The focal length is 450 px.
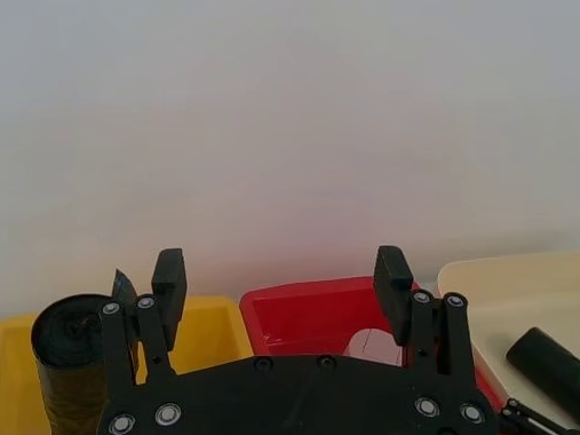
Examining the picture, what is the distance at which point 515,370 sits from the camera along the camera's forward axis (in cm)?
49.7

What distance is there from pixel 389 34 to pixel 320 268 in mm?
243

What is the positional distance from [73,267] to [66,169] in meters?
0.11

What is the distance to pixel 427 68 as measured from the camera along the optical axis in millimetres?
382

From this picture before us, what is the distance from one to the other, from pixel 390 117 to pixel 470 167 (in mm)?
126

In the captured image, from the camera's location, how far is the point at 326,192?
0.43 metres

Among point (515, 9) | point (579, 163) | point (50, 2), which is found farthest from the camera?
point (579, 163)

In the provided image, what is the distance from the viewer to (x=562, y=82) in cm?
43.9

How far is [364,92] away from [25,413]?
37.4cm

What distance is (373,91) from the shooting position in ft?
1.24

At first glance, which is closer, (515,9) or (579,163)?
(515,9)

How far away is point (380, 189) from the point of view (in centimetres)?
44.6

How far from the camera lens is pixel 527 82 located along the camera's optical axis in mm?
427

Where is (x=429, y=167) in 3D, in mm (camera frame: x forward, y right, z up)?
(450, 138, 49)

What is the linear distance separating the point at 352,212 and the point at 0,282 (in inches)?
13.29

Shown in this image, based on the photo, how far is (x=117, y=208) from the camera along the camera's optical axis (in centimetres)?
39.0

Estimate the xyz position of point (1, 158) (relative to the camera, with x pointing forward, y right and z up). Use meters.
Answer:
(0.339, -0.222, 0.045)

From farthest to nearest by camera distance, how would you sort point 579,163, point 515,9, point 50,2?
point 579,163, point 515,9, point 50,2

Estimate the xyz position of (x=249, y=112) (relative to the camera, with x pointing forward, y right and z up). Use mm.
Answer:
(364, -32, 84)

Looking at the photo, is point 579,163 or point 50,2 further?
point 579,163

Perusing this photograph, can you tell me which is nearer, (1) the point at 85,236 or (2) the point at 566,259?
(1) the point at 85,236

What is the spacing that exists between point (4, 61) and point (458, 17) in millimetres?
343

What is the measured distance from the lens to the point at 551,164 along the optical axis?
50.5cm
